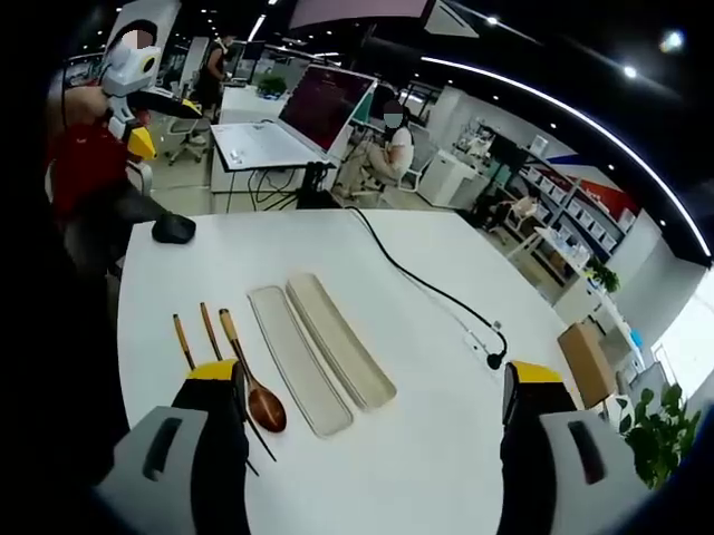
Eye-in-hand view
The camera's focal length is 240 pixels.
From the viewpoint of this photo, the point at column 277, row 324 is 12.5 inches away.
The point at column 261, row 95 sits 79.3 inches from the camera.
Seen from the camera, the point at column 465, row 95 lies at a depth of 157.0 inches.
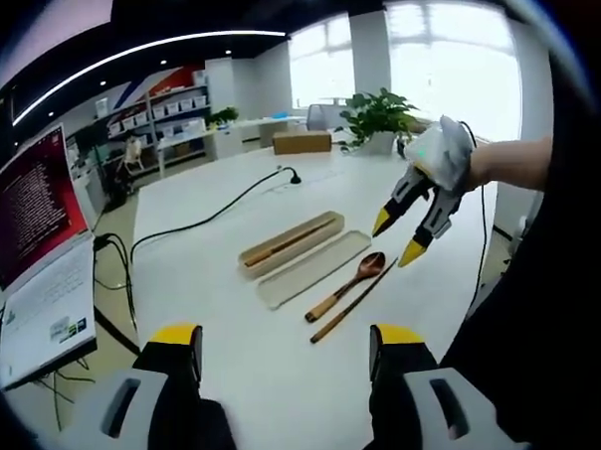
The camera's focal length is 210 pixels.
From the viewpoint of this photo, the point at column 341, row 308 is 10.9 inches away.
The point at column 202, row 274 sits 13.7 inches from the camera.
Seen from the camera, the point at column 248, row 342 lies at a depth of 9.4 inches.
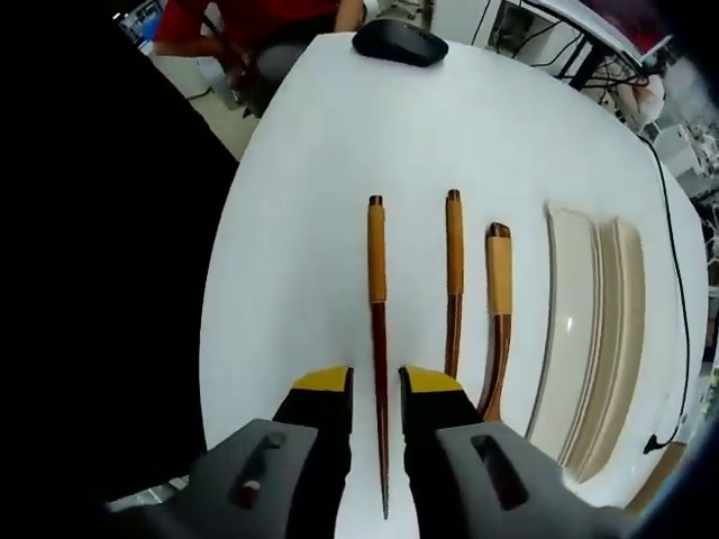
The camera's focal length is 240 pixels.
From the viewpoint of this photo, the point at column 381, row 60 is 6.8 inches away.
The point at column 530, row 137 sits 5.9 inches from the camera.
Seen from the camera, the point at column 473, row 371 lies at a depth of 4.7 inches.
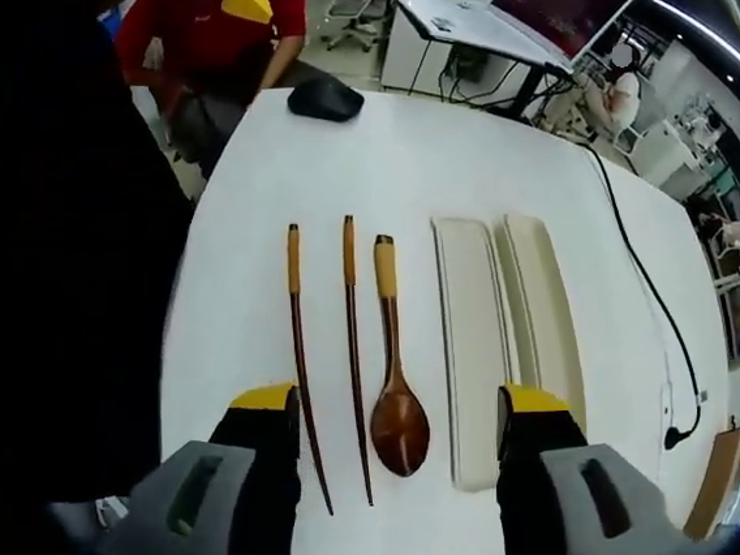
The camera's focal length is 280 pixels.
From the viewpoint of this photo, the point at column 416, row 60 is 55.1 inches away.
The point at column 231, row 392 sits 6.8 inches from the camera.
Seen from the camera, the point at column 331, row 60 lies at a depth of 69.3 inches.
